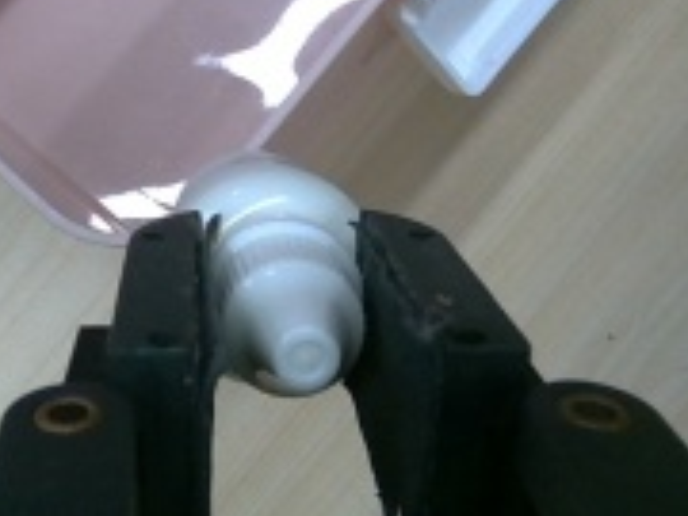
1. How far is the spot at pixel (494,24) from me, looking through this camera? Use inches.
I'd say 8.0 inches.
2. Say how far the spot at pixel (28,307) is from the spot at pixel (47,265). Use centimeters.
It comes to 1.7 centimeters.
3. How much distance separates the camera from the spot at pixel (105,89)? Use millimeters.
Estimated at 298 millimeters.
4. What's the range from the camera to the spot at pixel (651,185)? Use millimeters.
Somewhere near 314 millimeters.
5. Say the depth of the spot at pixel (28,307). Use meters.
That's 0.290 meters.
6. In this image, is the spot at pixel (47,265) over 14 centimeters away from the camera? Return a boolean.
True
